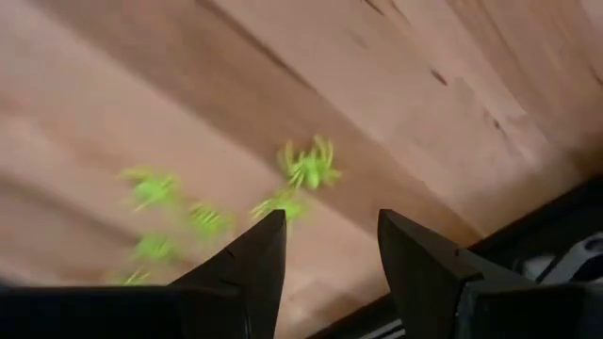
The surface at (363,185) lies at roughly 0.156 metres from the camera.
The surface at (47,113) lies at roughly 0.130 metres from the camera.
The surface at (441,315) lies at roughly 0.066 metres from the camera.
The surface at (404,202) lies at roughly 0.162 metres from the camera.
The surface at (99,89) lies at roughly 0.124 metres from the camera.
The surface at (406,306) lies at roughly 0.082 metres from the camera.
